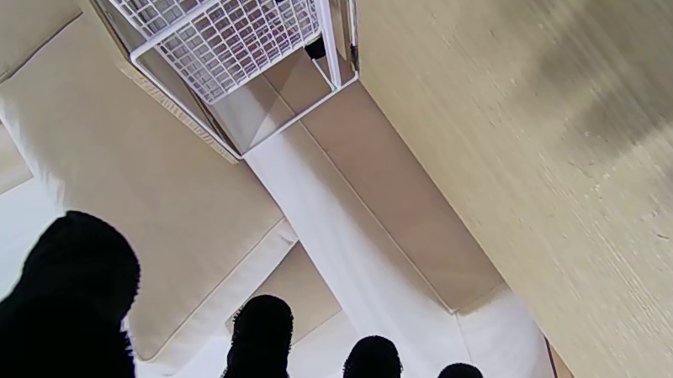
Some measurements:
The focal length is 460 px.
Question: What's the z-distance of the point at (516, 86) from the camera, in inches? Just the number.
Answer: 8.9

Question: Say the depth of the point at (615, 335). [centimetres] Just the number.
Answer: 26.7

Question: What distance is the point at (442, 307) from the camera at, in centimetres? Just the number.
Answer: 52.2

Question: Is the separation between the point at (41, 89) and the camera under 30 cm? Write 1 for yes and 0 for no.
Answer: 0

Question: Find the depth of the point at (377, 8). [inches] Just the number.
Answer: 12.3

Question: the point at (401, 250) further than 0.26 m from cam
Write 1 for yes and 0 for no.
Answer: 1

